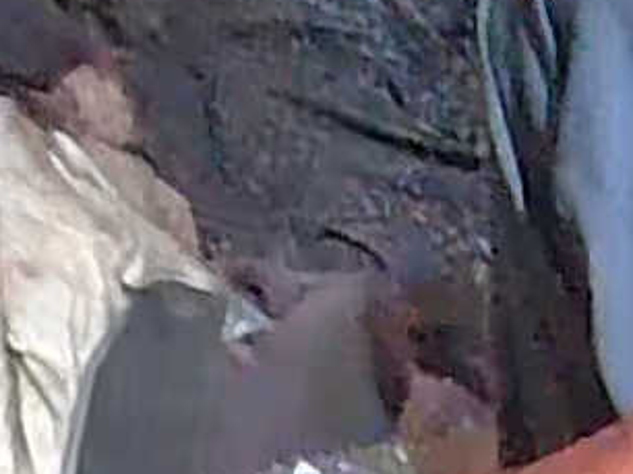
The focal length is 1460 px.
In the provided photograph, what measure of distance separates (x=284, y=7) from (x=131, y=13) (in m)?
0.12

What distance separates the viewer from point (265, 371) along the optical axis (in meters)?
0.76

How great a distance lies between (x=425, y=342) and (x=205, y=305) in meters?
0.12

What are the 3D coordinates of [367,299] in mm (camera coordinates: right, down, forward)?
(28, 34, 805)

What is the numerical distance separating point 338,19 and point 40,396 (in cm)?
40.4

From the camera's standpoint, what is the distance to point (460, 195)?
37.00 inches

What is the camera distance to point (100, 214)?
81.5 cm

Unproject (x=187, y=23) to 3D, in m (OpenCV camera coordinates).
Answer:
(-0.089, -0.146, 0.994)

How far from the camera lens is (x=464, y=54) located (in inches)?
39.35

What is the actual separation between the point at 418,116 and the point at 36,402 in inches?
14.37

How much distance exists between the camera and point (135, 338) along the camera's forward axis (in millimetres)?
759

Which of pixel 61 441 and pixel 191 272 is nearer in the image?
pixel 61 441

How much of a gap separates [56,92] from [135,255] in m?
0.12

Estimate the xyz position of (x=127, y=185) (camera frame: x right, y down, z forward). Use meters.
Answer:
(-0.118, -0.032, 0.902)

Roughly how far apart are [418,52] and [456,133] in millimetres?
73

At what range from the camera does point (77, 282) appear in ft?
2.48

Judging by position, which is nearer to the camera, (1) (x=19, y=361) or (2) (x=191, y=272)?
(1) (x=19, y=361)

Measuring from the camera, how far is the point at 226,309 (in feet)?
2.58

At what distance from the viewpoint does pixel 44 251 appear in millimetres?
756

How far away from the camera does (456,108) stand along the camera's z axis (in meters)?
0.98
